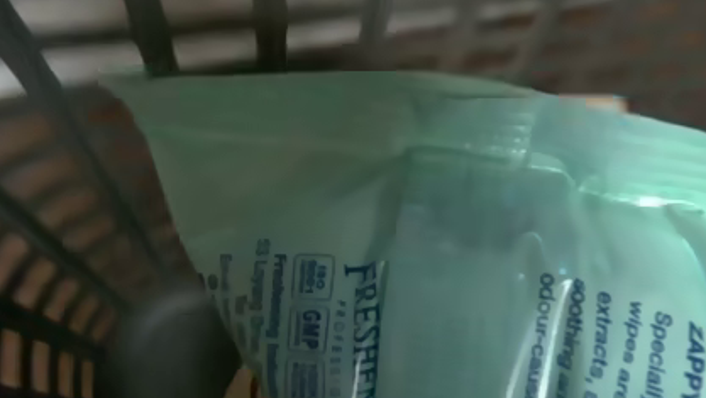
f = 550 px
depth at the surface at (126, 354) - 30 cm
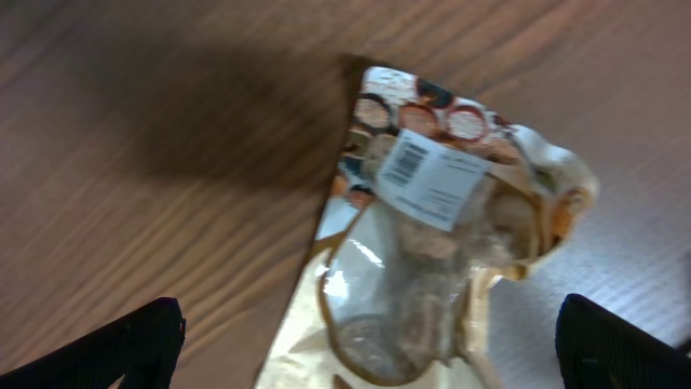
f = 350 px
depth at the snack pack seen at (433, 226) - 17 cm
